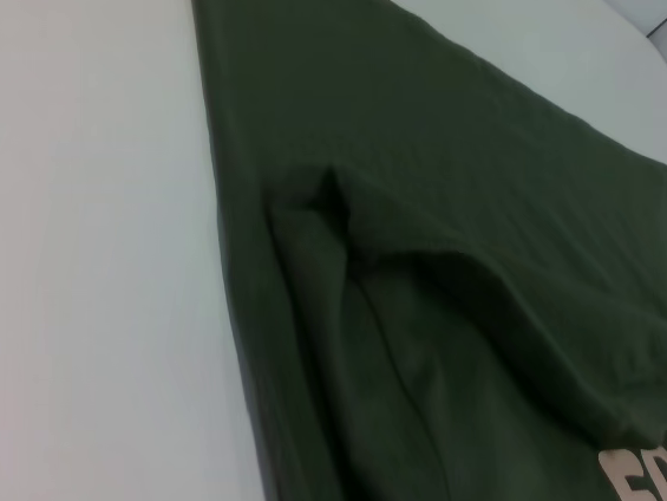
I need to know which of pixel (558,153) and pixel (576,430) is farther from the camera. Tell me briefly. Between pixel (558,153) and pixel (576,430), the greater distance from the camera belongs to pixel (558,153).
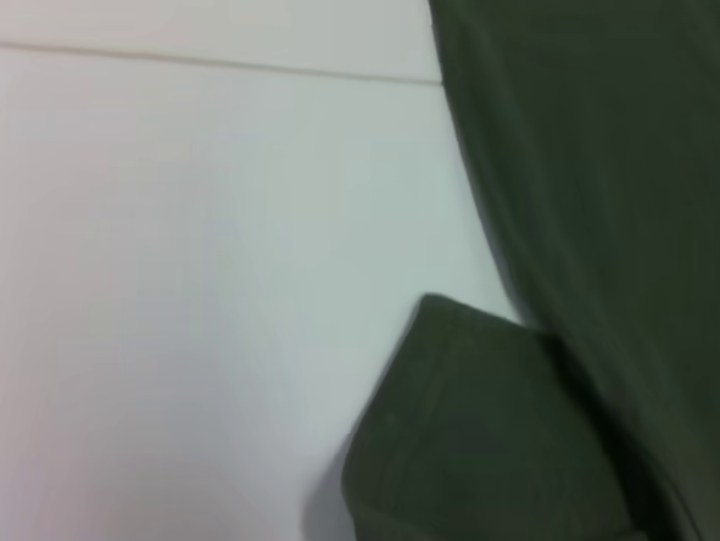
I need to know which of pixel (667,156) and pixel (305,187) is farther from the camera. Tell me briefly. Between pixel (667,156) and pixel (305,187), the greater distance from the camera belongs to pixel (667,156).
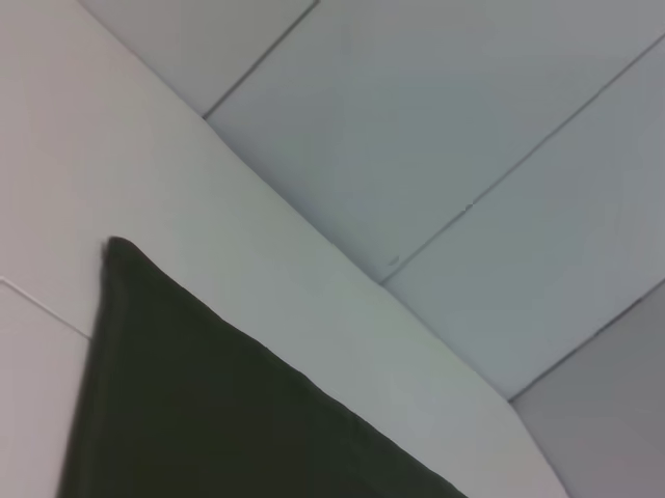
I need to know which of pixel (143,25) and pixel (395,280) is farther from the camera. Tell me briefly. Between pixel (143,25) and pixel (395,280), the greater distance from the camera belongs to pixel (395,280).
